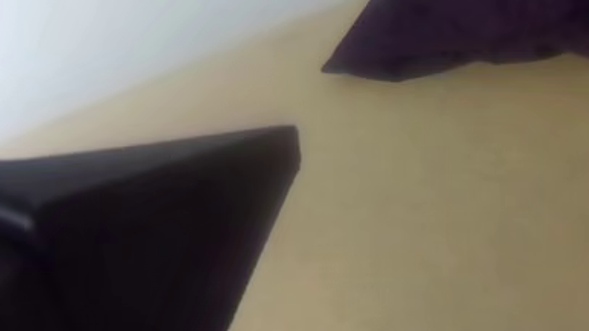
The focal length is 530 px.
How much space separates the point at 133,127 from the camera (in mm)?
513

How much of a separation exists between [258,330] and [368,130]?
0.511 feet

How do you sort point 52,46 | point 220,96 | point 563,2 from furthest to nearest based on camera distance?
1. point 52,46
2. point 220,96
3. point 563,2

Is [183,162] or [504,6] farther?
[504,6]

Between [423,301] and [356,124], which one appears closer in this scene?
[423,301]

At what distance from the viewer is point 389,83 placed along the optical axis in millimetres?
380

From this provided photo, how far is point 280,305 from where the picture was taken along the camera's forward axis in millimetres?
264

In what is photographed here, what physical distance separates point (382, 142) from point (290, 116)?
9.6 cm

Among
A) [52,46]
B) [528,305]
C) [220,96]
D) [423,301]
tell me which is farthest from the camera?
[52,46]

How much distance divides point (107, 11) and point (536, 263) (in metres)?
0.617

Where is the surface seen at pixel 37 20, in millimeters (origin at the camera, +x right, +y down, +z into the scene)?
(-377, -166, 665)

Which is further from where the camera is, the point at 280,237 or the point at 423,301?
the point at 280,237

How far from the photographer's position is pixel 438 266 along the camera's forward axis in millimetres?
239

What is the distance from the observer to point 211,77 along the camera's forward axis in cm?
53.0

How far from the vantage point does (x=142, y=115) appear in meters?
0.525

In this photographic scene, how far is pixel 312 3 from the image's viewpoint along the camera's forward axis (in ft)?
2.142

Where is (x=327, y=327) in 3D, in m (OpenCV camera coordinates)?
(0.011, 0.077, 0.242)

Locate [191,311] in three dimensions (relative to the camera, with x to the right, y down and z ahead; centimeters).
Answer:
(-1.8, 2.4, 8.3)

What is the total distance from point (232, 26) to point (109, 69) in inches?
7.68

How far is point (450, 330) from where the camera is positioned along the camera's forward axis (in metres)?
0.211

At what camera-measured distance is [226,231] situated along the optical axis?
0.091m

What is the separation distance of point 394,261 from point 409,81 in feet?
0.531

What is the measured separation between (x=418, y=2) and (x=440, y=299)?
0.807 ft
